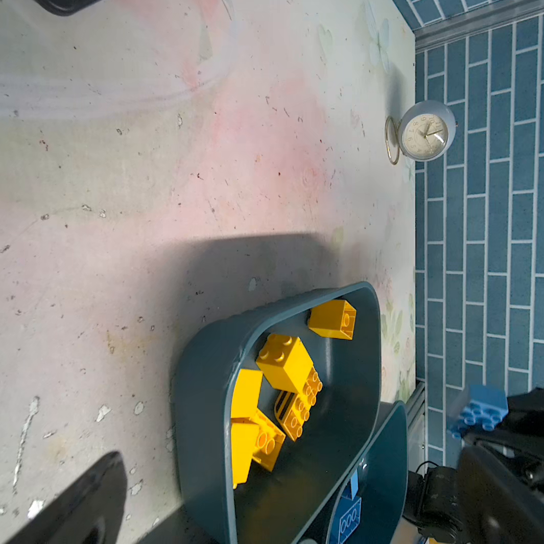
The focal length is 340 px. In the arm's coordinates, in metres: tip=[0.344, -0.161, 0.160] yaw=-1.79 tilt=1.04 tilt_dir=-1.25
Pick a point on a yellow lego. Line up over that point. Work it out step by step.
Yellow lego: pixel (331, 317)
Where the gripper would land: (46, 369)
Error right in the image ≈ 0.247 m
Error up in the image ≈ -0.004 m
Image right, in the arm's axes = (cos(yaw), sin(yaw)) = (cos(-1.79), sin(-1.79)) = (-0.217, -0.976)
Image up, in the arm's axes = (-sin(yaw), cos(yaw)) = (0.976, -0.217)
Move = error right · image right + error up · image up = 0.247 · (-0.217, -0.976) + (-0.004) · (0.976, -0.217) = (-0.058, -0.240) m
New position = tip + move = (0.344, -0.161) + (-0.058, -0.240) = (0.286, -0.401) m
Distance to move = √((-0.058)² + (-0.240)²) = 0.247 m
Already lined up (within 0.02 m)? 0.247 ≥ 0.02, so no
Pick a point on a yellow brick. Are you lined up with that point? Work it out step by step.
Yellow brick: pixel (253, 379)
Where the gripper would land: (46, 369)
Error right in the image ≈ 0.123 m
Error up in the image ≈ -0.031 m
Image right, in the arm's axes = (cos(yaw), sin(yaw)) = (cos(-1.79), sin(-1.79)) = (-0.217, -0.976)
Image up, in the arm's axes = (-sin(yaw), cos(yaw)) = (0.976, -0.217)
Move = error right · image right + error up · image up = 0.123 · (-0.217, -0.976) + (-0.031) · (0.976, -0.217) = (-0.057, -0.113) m
New position = tip + move = (0.344, -0.161) + (-0.057, -0.113) = (0.287, -0.274) m
Distance to move = √((-0.057)² + (-0.113)²) = 0.127 m
Lined up (within 0.02 m)? 0.127 ≥ 0.02, so no
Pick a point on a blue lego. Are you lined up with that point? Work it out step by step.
Blue lego: pixel (478, 406)
Where the gripper would land: (46, 369)
Error right in the image ≈ 0.288 m
Error up in the image ≈ -0.076 m
Image right, in the arm's axes = (cos(yaw), sin(yaw)) = (cos(-1.79), sin(-1.79)) = (-0.217, -0.976)
Image up, in the arm's axes = (-sin(yaw), cos(yaw)) = (0.976, -0.217)
Move = error right · image right + error up · image up = 0.288 · (-0.217, -0.976) + (-0.076) · (0.976, -0.217) = (-0.137, -0.265) m
New position = tip + move = (0.344, -0.161) + (-0.137, -0.265) = (0.207, -0.426) m
Distance to move = √((-0.137)² + (-0.265)²) = 0.298 m
Lined up (within 0.02 m)? 0.298 ≥ 0.02, so no
